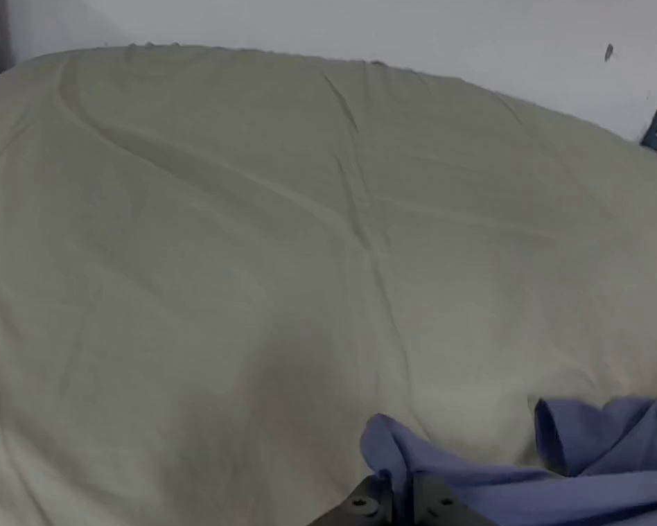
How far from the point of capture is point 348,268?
291mm

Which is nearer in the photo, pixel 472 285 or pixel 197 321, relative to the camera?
pixel 197 321

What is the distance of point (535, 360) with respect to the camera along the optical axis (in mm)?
245

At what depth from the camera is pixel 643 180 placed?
0.56 meters

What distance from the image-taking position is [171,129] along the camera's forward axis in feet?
1.42

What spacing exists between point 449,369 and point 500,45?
0.86 meters

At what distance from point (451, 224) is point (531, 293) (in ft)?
0.32

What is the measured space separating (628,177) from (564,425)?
0.59 metres

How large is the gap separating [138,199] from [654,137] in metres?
1.24

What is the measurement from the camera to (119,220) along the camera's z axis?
1.012 ft

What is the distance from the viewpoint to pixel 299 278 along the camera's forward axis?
28.0cm

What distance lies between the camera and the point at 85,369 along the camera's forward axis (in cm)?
21.4

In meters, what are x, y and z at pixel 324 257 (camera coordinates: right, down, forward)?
(-0.003, -0.004, 0.297)

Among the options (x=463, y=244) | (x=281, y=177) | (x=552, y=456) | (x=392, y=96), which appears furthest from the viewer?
(x=392, y=96)

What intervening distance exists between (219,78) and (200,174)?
31.4cm

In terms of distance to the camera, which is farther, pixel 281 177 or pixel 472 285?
pixel 281 177

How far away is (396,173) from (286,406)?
0.28 m

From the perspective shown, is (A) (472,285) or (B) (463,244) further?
(B) (463,244)

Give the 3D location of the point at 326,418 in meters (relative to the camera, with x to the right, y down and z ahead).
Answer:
(-0.003, 0.086, 0.208)

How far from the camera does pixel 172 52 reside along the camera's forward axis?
28.59 inches

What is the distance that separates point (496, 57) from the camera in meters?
0.80

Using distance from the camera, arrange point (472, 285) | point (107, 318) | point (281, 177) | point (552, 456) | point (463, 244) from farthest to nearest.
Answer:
point (281, 177) → point (463, 244) → point (472, 285) → point (107, 318) → point (552, 456)

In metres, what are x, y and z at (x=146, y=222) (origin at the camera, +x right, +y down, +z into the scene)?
(-0.151, -0.036, 0.309)
